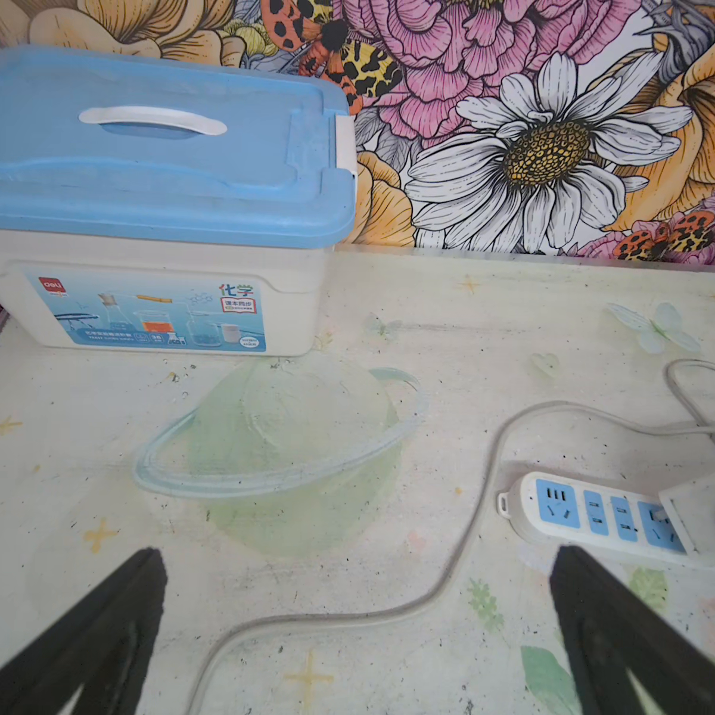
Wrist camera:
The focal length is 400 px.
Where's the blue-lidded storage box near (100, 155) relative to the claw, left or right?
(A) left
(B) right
(A) left

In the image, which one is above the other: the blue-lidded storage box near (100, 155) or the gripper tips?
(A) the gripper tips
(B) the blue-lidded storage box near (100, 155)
(B) the blue-lidded storage box near (100, 155)

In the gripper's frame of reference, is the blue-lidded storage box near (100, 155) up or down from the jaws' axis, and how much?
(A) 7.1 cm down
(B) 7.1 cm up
(B) 7.1 cm up

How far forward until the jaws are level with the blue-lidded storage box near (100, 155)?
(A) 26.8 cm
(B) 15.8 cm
(A) 26.8 cm

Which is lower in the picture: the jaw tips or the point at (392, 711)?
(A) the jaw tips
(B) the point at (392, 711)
(B) the point at (392, 711)

